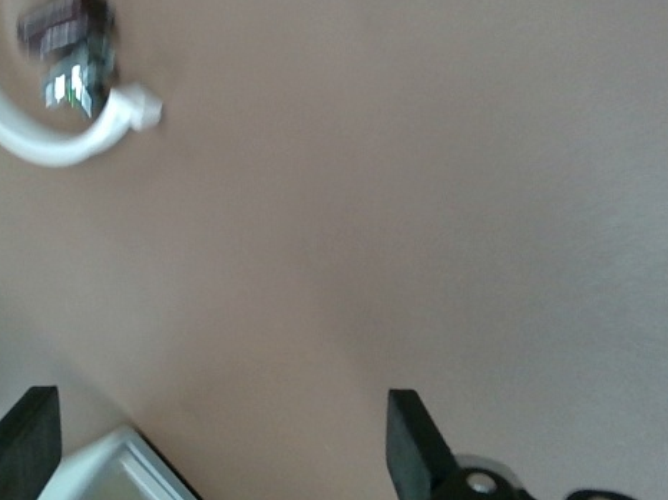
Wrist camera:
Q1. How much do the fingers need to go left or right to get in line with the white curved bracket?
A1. Left 0.071 metres

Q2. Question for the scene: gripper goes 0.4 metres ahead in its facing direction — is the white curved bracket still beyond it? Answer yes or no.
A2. No

